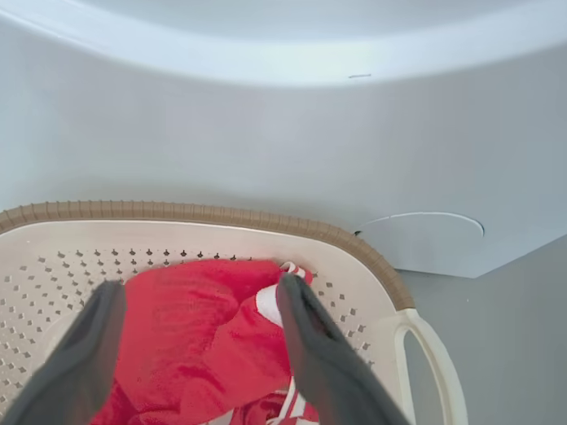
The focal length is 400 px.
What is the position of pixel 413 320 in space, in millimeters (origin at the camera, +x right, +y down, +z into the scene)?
(74, 63, 246)

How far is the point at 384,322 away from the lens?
0.265 metres

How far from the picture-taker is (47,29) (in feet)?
0.524

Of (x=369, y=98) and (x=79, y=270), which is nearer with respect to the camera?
(x=369, y=98)

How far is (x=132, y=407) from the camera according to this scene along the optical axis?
0.862ft

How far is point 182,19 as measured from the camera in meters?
0.176

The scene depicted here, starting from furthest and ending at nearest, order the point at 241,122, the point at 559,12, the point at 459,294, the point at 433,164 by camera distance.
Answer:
the point at 459,294 > the point at 433,164 > the point at 241,122 > the point at 559,12

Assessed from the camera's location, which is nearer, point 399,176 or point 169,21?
point 169,21

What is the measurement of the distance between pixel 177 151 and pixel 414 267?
0.897 feet

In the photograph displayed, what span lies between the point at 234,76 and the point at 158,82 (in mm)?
38

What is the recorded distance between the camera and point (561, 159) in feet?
0.844

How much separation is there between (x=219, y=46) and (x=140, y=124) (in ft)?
0.213

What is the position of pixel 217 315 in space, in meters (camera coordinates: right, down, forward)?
(-0.044, 0.069, 0.262)

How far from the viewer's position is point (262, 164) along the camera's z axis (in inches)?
10.02

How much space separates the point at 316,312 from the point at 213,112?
5.91 inches

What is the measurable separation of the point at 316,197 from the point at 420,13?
0.456ft

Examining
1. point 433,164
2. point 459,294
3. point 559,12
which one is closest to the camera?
point 559,12

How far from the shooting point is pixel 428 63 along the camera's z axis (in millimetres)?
191

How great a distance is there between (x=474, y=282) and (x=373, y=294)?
215 millimetres

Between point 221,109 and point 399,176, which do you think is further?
point 399,176

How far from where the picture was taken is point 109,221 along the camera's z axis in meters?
0.243

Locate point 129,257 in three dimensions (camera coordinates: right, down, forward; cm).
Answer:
(-11.3, 3.4, 28.0)

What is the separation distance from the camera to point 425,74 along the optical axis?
19.5 cm
